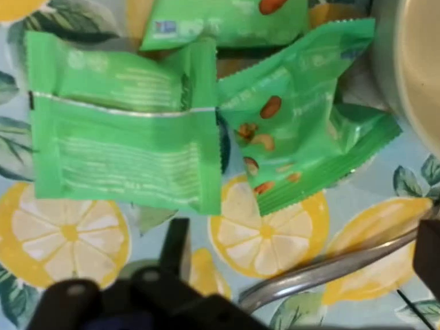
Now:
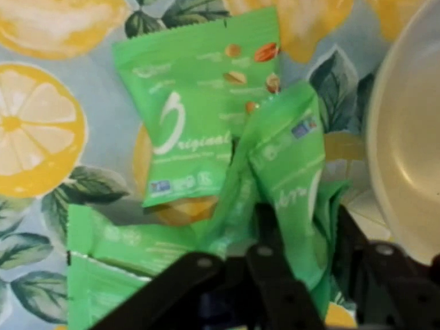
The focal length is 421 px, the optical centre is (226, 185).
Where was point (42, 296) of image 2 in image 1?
[0, 146]
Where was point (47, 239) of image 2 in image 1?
[12, 79]
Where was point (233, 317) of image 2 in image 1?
on the gripper
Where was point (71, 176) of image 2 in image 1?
[50, 4]
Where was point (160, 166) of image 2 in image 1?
[169, 1]
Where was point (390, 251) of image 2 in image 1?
on the gripper
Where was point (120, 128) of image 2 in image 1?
out of view
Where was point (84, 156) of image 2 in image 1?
out of view
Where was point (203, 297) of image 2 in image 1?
on the gripper
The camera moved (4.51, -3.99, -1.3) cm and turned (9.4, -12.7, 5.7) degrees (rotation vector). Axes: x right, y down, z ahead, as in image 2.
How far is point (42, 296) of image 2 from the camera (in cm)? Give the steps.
Match in image 1: (0, 146)
Lens distortion: small
Corrected for the turn = (0, 146) rotated by (-9.4, 12.7, -5.7) degrees = (110, 232)
Shift in x = 110 − 42 = 68 px
Pixels from centre = 110 − 226 = -116 px
Depth = (focal length × move right − pixels from centre × move ahead) / shift = (421 × 4.51 − (-116) × (-1.3)) / 68 = (1898.71 − 150.8) / 68 = 1747.91 / 68 = 25.7 cm
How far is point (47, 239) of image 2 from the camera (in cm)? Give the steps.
Match in image 1: (12, 79)
Lens distortion: small
Corrected for the turn = (12, 79) rotated by (-9.4, 12.7, -5.7) degrees = (117, 171)
Shift in x = 117 − 47 = 70 px
Pixels from centre = 117 − 226 = -109 px
Depth = (focal length × move right − pixels from centre × move ahead) / shift = (421 × 4.51 − (-109) × (-1.3)) / 70 = (1898.71 − 141.7) / 70 = 1757.01 / 70 = 25.1 cm
